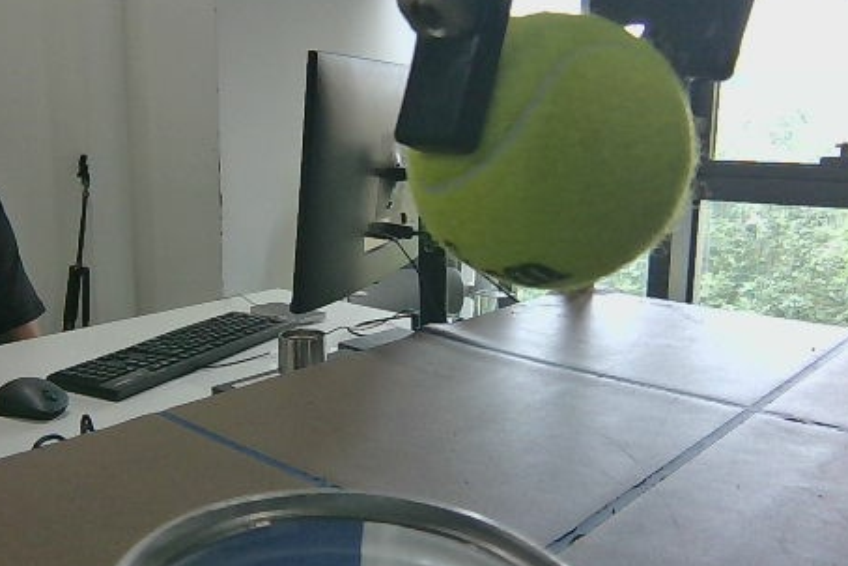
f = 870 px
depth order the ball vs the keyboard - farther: the keyboard
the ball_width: 0.069m
